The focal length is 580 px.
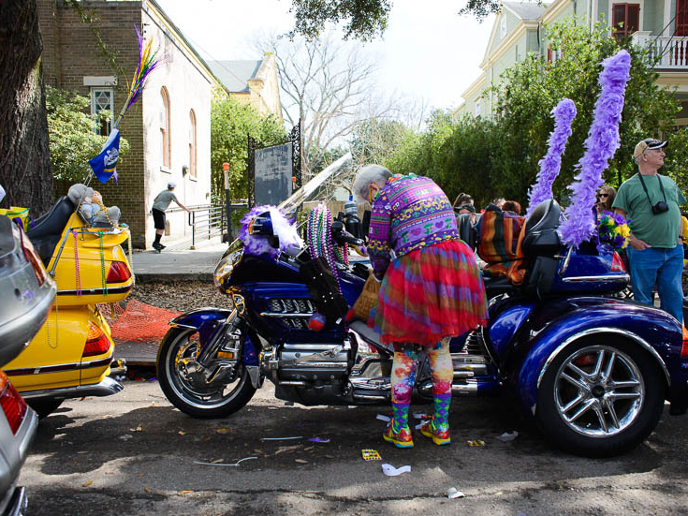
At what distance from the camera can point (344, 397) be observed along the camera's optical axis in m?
3.62

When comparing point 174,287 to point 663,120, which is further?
point 663,120

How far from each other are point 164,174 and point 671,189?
15076mm

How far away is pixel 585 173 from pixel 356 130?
118 ft

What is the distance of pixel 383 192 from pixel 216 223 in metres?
18.8

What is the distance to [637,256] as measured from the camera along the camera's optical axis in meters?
4.99

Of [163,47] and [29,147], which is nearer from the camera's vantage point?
[29,147]

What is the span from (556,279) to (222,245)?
1510 centimetres

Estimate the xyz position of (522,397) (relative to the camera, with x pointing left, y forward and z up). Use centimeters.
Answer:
(-106, 343, -83)

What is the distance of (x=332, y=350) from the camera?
12.0ft

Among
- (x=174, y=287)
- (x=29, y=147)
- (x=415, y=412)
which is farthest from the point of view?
(x=174, y=287)

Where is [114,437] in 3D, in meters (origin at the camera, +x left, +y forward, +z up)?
(1.49, 3.79, -1.17)

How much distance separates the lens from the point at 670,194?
5.00 metres

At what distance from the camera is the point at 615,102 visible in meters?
3.64

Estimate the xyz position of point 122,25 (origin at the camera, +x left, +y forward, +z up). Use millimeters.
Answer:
(5715, 14987, 5981)

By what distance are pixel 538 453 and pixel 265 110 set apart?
47.5 m

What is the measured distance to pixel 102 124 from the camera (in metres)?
15.4

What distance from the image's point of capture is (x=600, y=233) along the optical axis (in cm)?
382

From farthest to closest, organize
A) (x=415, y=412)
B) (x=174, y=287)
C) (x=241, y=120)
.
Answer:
(x=241, y=120), (x=174, y=287), (x=415, y=412)

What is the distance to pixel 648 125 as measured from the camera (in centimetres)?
1449

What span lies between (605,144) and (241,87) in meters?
45.6

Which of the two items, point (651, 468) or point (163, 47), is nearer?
point (651, 468)

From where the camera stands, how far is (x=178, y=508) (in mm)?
2842
